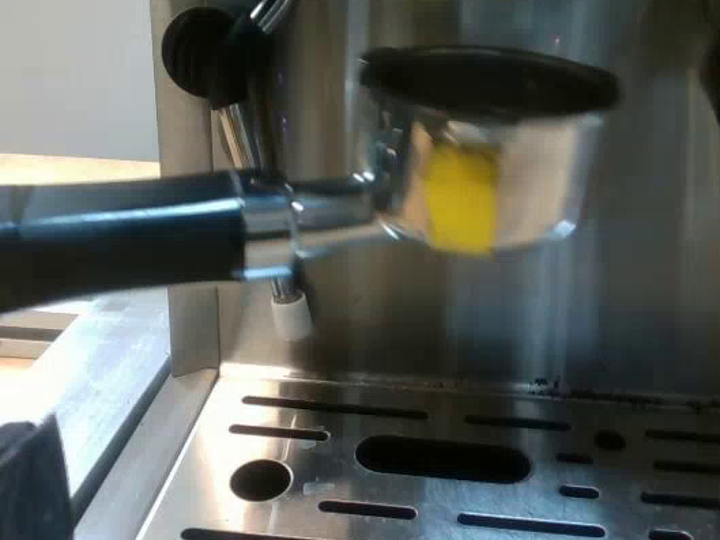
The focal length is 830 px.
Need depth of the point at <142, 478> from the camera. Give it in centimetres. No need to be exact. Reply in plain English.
Along the camera's viewing axis, the point at <142, 478> is 26 cm out.
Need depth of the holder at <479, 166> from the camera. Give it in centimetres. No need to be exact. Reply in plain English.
Along the camera's viewing axis, the holder at <479, 166> is 19 cm out.
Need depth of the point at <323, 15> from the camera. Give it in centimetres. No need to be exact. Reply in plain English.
Along the camera's viewing axis, the point at <323, 15> is 26 cm out.
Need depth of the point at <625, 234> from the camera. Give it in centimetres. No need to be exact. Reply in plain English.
Along the camera's viewing axis, the point at <625, 234> is 27 cm out.
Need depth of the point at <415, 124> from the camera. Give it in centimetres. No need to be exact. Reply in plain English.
Along the camera's viewing axis, the point at <415, 124> is 19 cm out.
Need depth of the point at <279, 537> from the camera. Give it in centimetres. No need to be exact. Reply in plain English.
Along the camera's viewing axis, the point at <279, 537> is 24 cm out.
